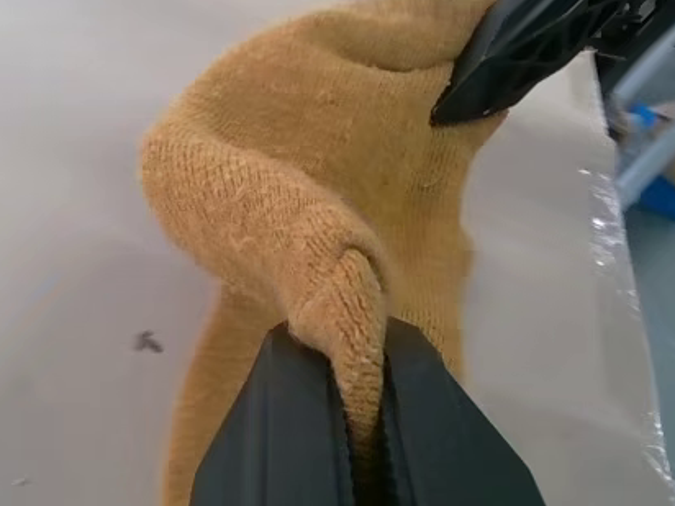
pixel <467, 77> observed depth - 17.0 cm
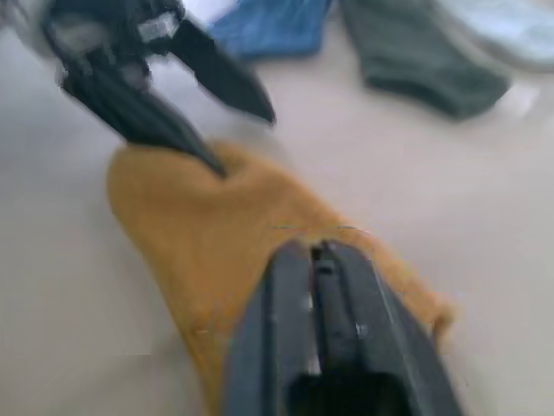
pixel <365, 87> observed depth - 26.7 cm
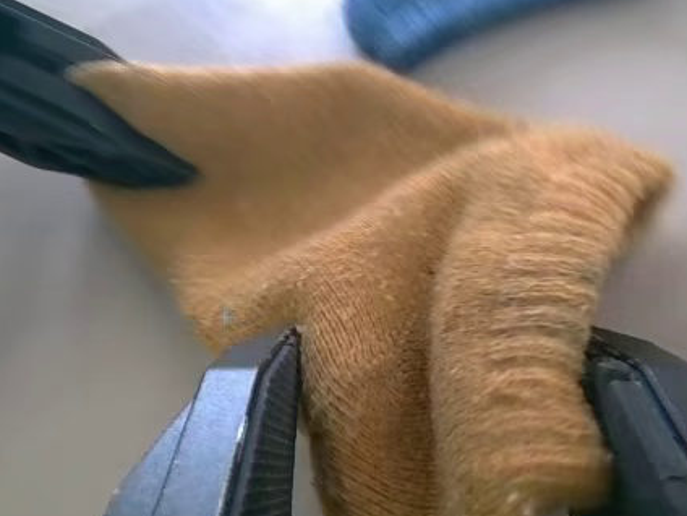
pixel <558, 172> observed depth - 9.4 cm
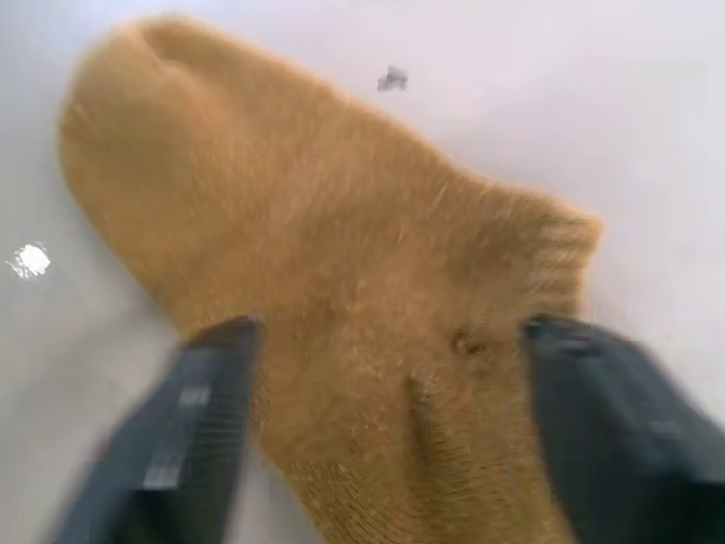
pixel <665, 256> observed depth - 12.4 cm
